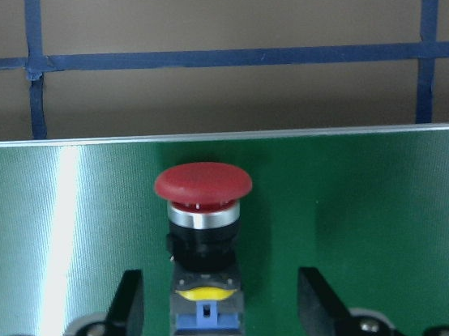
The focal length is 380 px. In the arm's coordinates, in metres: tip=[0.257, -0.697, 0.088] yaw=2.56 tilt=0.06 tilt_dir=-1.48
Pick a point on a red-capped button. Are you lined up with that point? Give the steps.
Red-capped button: at (199, 182)
Where the gripper would land: (219, 285)
Offset right in the picture ~ -0.008 m
Offset up in the picture ~ 0.043 m
Picture right, in the arm's axes = (cos(yaw), sin(yaw)) = (cos(2.56), sin(2.56)) = (-0.836, 0.549)
Picture up, in the arm's axes = (-sin(yaw), cos(yaw)) = (-0.549, -0.836)
Move = offset right * picture right + offset up * picture up = -0.008 * (-0.836, 0.549) + 0.043 * (-0.549, -0.836) = (-0.017, -0.040) m
Target = tip + move = (0.257, -0.697) + (-0.017, -0.040) = (0.240, -0.737) m
Length of the move = sqrt((-0.017)**2 + (-0.040)**2) = 0.043 m
Lined up (within 0.02 m)? 0.043 >= 0.02, so no
